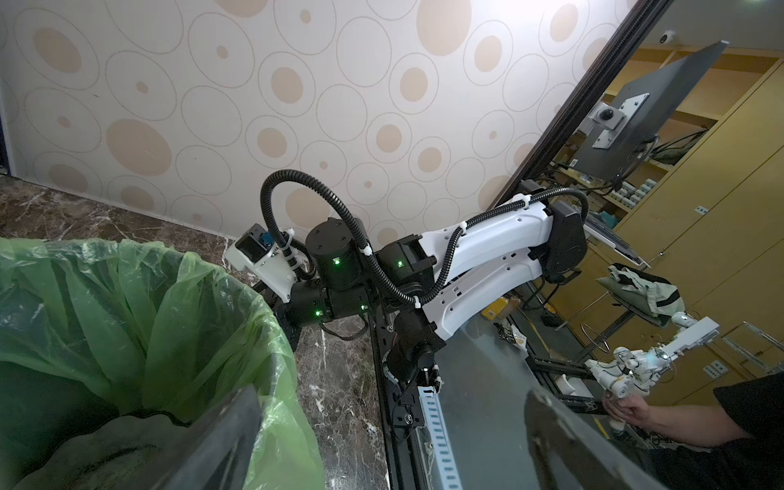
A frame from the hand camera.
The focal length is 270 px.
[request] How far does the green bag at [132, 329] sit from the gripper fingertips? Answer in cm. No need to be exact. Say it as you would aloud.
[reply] Twenty-four centimetres.
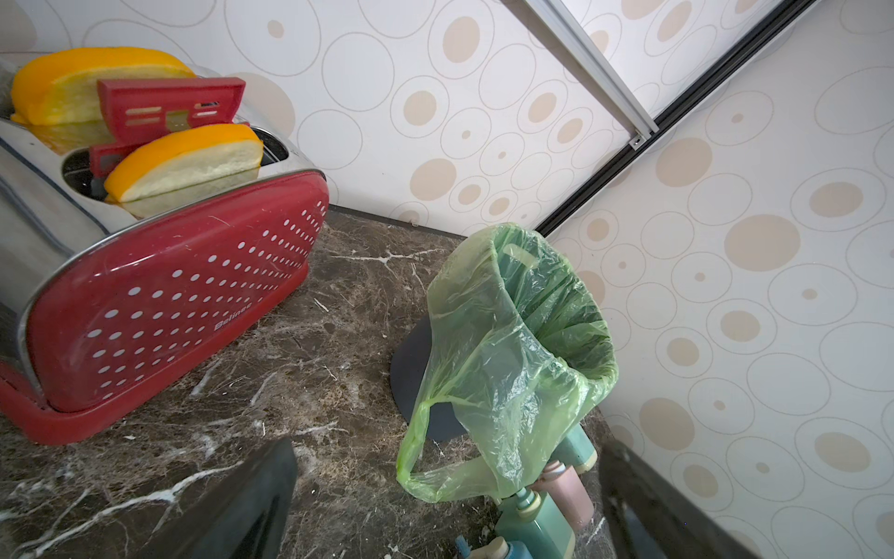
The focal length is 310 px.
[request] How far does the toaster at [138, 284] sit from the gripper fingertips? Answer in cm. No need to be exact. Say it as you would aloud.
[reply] Twenty-one centimetres.
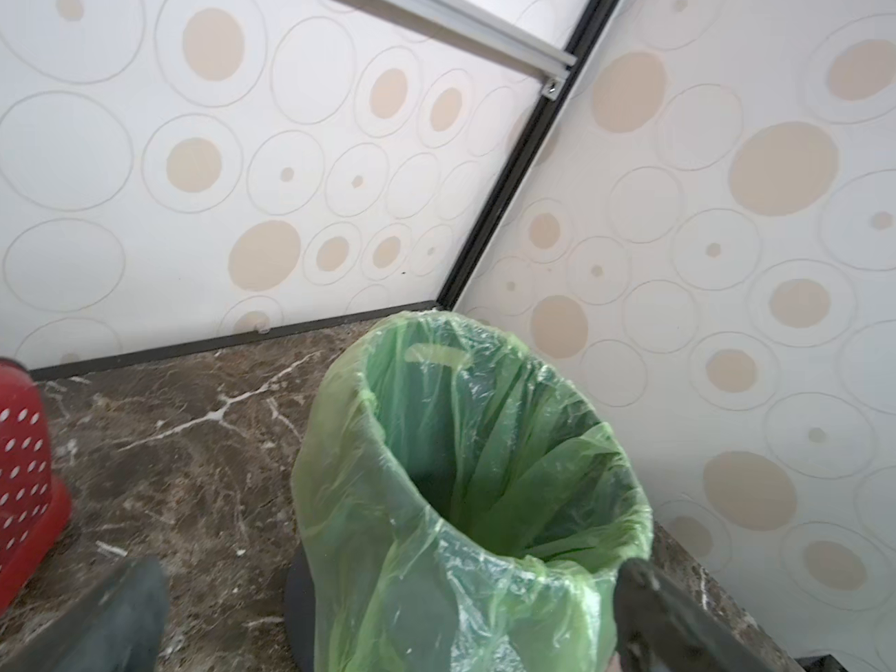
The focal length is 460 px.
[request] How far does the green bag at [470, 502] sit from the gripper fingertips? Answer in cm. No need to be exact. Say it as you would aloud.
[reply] Thirty-four centimetres.
